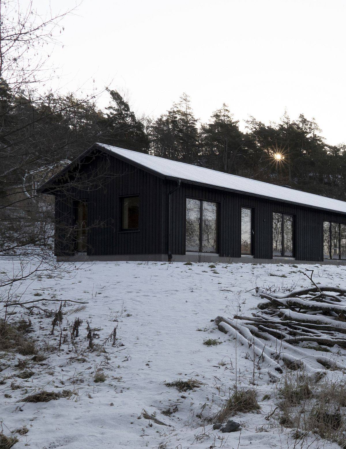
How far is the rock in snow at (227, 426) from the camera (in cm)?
368.4
